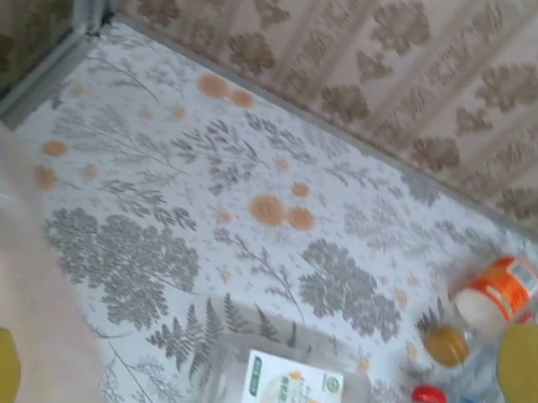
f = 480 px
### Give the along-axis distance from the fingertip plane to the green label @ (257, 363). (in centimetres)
21.9 centimetres

